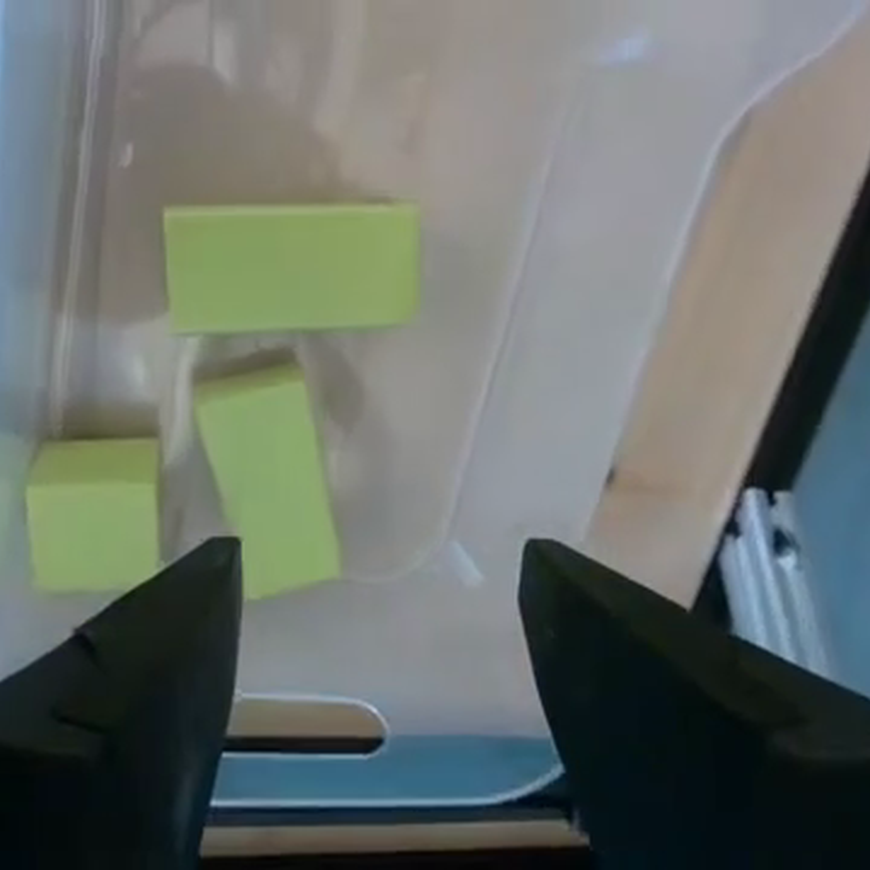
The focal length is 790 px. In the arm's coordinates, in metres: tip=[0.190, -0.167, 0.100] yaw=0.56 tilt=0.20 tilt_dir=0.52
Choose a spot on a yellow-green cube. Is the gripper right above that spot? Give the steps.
Yellow-green cube: at (252, 407)
Going straight down, the gripper lands at: (287, 386)
Gap right in the image ≈ -0.010 m
Gap up in the image ≈ -0.006 m
Image right, in the arm's axes = (cos(yaw), sin(yaw)) = (cos(0.56), sin(0.56)) = (0.847, 0.531)
Image up, in the arm's axes = (-sin(yaw), cos(yaw)) = (-0.531, 0.847)
Move = gap right × image right + gap up × image up = -0.010 × (0.847, 0.531) + (-0.006) × (-0.531, 0.847) = (-0.005, -0.010) m
Target = tip + move = (0.190, -0.167) + (-0.005, -0.010) = (0.185, -0.177) m
Distance to move = √((-0.005)² + (-0.010)²) = 0.011 m
Lined up (within 0.02 m)? 0.011 < 0.02, so yes
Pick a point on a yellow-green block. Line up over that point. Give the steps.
Yellow-green block: at (279, 267)
Going straight down, the gripper lands at: (287, 386)
Gap right in the image ≈ -0.003 m
Gap up in the image ≈ 0.030 m
Image right, in the arm's axes = (cos(yaw), sin(yaw)) = (cos(0.56), sin(0.56)) = (0.847, 0.531)
Image up, in the arm's axes = (-sin(yaw), cos(yaw)) = (-0.531, 0.847)
Move = gap right × image right + gap up × image up = -0.003 × (0.847, 0.531) + 0.030 × (-0.531, 0.847) = (-0.018, 0.024) m
Target = tip + move = (0.190, -0.167) + (-0.018, 0.024) = (0.172, -0.143) m
Distance to move = √((-0.018)² + 0.024²) = 0.030 m
Already lined up (within 0.02 m)? 0.030 ≥ 0.02, so no
